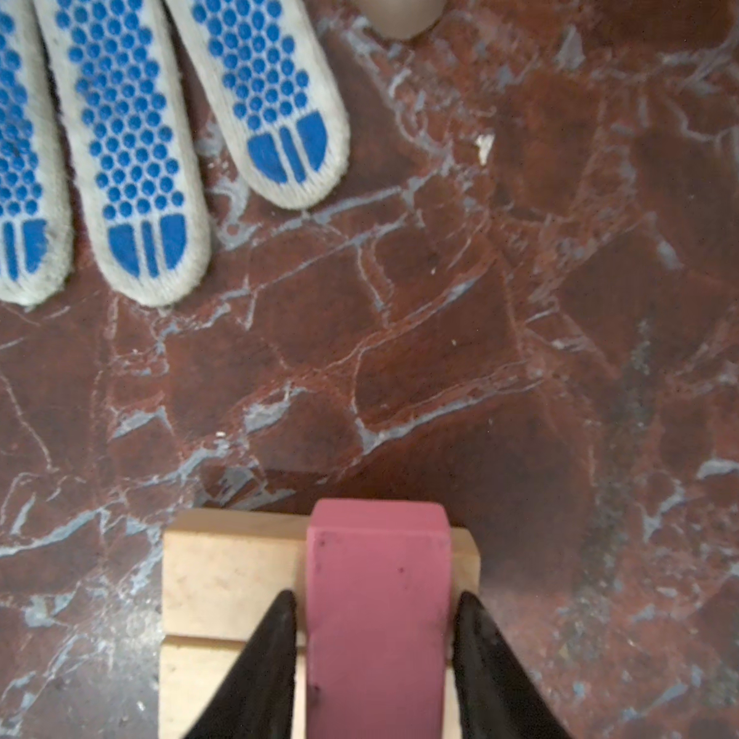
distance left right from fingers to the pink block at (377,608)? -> Seen from the wrist camera, the pink block at (377,608) is offset from the fingertips by 0.1 inches to the right.
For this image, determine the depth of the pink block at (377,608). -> The pink block at (377,608) has a depth from the camera of 3.3 inches.
